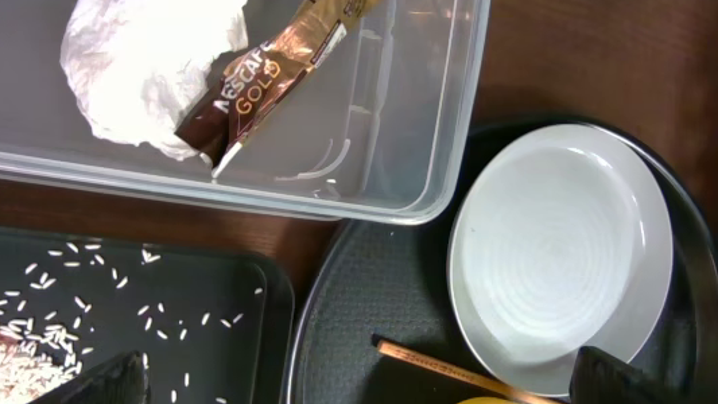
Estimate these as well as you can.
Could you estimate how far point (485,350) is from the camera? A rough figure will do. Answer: I'd say 12 inches.
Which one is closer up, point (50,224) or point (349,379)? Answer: Point (50,224), I think.
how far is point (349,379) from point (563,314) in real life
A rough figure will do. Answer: Best guess: 7 inches.
